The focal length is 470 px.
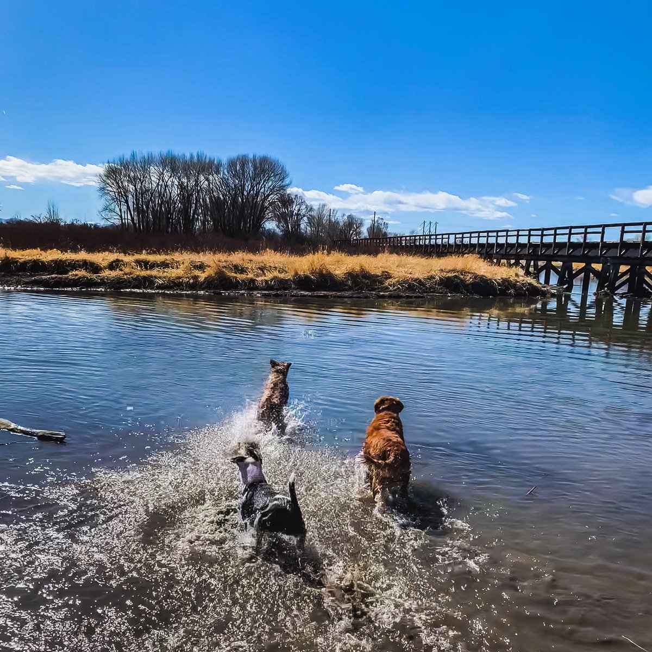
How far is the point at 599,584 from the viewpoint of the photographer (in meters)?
3.01

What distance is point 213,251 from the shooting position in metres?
32.6

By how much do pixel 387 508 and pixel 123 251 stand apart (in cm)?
3516

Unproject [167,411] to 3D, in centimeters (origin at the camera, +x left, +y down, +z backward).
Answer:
(195, 106, -582)

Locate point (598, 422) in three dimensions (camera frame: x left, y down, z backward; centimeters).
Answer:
(-347, 123, -600)

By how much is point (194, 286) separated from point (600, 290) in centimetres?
2181

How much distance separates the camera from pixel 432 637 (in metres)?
2.52

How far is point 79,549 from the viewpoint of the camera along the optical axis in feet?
9.99

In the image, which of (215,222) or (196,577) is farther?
(215,222)

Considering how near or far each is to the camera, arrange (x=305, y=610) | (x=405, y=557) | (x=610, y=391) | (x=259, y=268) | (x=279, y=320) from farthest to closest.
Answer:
(x=259, y=268)
(x=279, y=320)
(x=610, y=391)
(x=405, y=557)
(x=305, y=610)

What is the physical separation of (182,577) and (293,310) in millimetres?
14165

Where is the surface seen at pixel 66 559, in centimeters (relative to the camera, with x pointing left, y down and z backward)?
(162, 146, -294)

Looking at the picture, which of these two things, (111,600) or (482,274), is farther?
(482,274)

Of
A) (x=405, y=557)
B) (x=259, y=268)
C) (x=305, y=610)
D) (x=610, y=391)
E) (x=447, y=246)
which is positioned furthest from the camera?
(x=447, y=246)

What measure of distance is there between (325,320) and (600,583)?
1169cm

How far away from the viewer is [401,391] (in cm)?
709

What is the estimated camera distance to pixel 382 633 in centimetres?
251

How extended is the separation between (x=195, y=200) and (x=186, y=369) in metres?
52.6

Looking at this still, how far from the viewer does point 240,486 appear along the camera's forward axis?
394cm

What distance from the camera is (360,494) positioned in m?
4.00

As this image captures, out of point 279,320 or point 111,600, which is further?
point 279,320

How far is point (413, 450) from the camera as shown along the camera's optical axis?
504 centimetres

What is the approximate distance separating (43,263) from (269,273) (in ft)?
38.1
